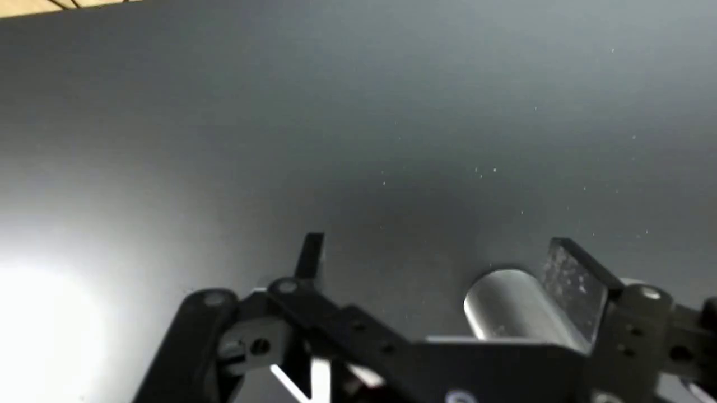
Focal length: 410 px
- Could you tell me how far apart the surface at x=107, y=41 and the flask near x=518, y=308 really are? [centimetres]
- Just about 50.2 centimetres.
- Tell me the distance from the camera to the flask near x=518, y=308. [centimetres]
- About 40.7 centimetres.
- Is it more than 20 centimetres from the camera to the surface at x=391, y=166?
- Yes.
